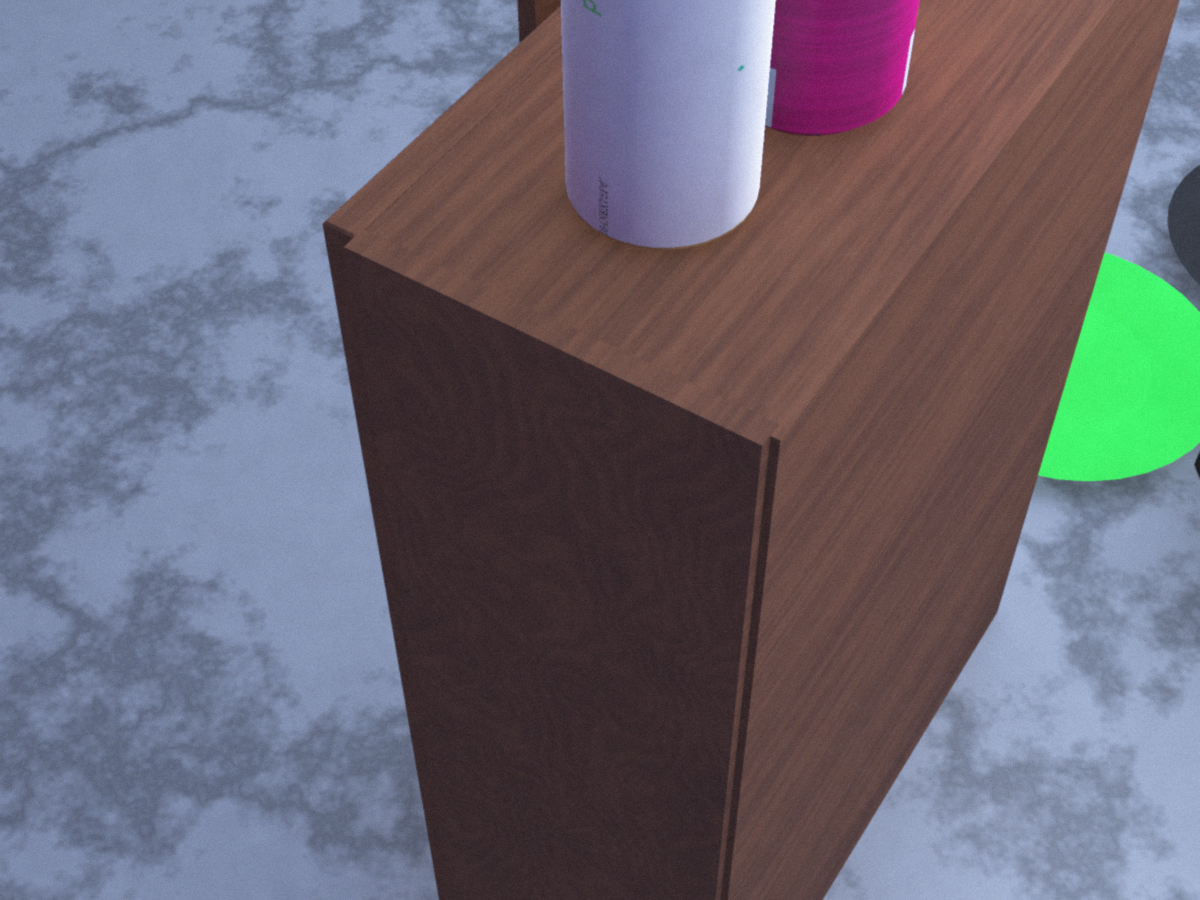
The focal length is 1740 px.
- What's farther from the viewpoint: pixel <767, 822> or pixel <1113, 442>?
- pixel <1113, 442>
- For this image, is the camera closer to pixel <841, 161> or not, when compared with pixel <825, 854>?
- yes
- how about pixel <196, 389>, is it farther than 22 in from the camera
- yes
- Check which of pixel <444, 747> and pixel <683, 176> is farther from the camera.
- pixel <444, 747>
